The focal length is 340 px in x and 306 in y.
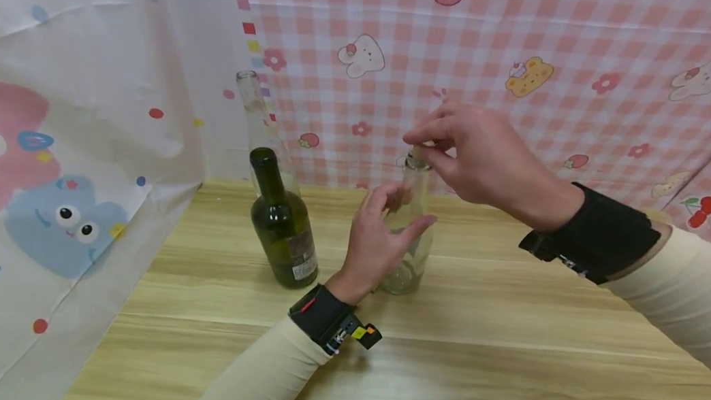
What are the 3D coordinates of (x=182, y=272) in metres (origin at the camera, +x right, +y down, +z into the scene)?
(-0.298, 0.140, 0.604)

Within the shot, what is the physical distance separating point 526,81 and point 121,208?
26.37 inches

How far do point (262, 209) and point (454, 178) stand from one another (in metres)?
0.26

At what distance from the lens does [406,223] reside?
43.7 centimetres

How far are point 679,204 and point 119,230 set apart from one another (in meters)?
1.02

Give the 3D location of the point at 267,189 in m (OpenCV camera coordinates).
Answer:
(-0.106, -0.013, 0.421)

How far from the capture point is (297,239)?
1.560ft

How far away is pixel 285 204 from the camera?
0.45m

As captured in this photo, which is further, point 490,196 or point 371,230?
point 371,230

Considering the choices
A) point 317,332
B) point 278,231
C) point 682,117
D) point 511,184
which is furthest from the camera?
point 682,117

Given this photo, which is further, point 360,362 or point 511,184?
point 360,362

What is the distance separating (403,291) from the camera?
0.57 meters

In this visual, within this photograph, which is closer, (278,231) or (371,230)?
(371,230)

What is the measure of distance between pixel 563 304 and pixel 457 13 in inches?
20.25

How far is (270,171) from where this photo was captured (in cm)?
40.5

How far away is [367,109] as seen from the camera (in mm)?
604

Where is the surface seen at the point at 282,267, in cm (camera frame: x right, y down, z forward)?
(-10.9, 11.2, 51.5)

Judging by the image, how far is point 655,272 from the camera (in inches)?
8.83

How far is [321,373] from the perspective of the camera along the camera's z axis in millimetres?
482

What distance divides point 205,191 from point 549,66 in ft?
2.25

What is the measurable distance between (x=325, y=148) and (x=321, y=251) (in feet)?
0.74

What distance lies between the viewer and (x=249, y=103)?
49.5 cm

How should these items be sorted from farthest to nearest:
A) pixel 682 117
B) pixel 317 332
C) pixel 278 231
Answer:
pixel 682 117, pixel 278 231, pixel 317 332
